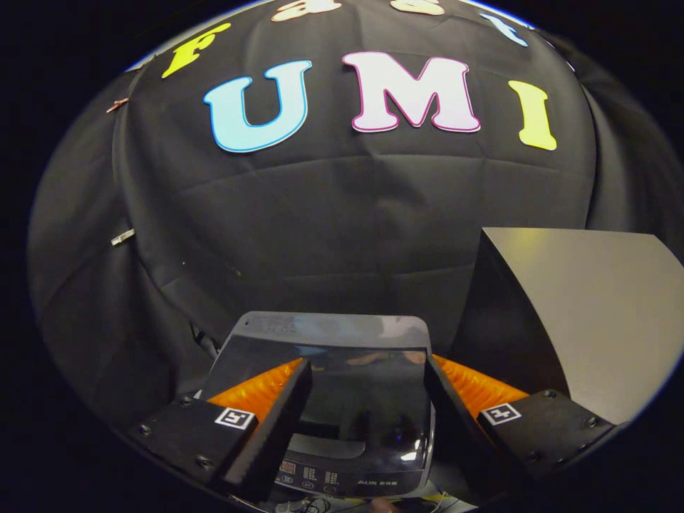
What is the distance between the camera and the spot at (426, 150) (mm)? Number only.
518
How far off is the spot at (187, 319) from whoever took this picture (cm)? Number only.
84.9
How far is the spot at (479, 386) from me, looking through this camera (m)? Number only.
0.087
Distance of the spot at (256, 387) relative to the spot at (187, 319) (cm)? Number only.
102.1
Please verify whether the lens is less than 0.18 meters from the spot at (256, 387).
yes
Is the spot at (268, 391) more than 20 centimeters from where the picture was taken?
no
